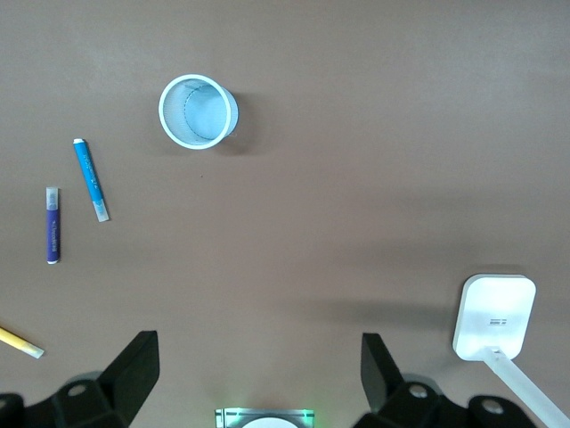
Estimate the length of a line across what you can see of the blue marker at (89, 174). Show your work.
Actual size ~ 13.2 cm
Endpoints: (78, 138), (103, 220)
Apparent size = sqrt((103 - 78)**2 + (220 - 138)**2) = 86 px
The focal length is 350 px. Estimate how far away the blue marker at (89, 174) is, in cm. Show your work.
Depth = focal length * actual size / apparent size = 350 * 13.2 / 86 = 53.7 cm
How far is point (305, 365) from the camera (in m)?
0.646
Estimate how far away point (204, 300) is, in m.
0.607
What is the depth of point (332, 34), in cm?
48.9
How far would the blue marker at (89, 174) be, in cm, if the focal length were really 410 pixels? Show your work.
Depth = focal length * actual size / apparent size = 410 * 13.2 / 86 = 62.9 cm
